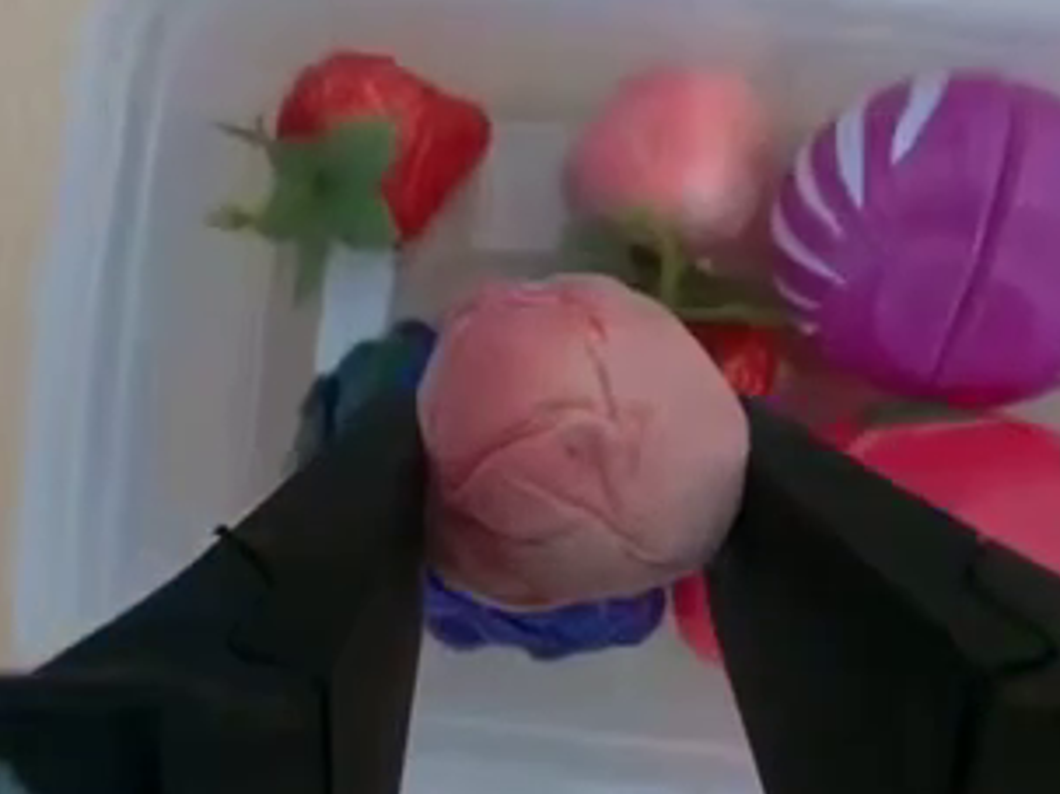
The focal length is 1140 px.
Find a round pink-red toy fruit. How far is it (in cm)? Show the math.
Position in the image: (582, 442)
Opposite edges: (572, 276), (595, 601)
Size in pixels = sqrt((595 - 572)**2 + (601 - 276)**2) = 326 px
Real size ~ 2.6 cm
Depth = focal length * real size / size in pixels = 1140 * 2.6 / 326 = 9.1 cm
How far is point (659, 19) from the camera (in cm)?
17.3
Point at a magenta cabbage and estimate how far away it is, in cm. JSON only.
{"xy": [967, 236], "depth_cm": 15.9}
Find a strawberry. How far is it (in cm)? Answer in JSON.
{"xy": [365, 138], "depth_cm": 17.2}
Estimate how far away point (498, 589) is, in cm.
8.8
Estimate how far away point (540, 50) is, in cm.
20.4
